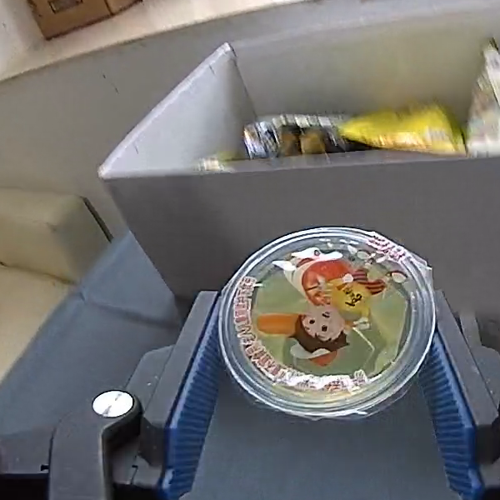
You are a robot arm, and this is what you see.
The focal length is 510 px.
After a horizontal flip of this frame, like a selfie preview, where would the white box @ 484,220 appear: left or right?
=> Left
If the camera had to dodge the white box @ 484,220, which way should it dodge, left or right?
=> Left
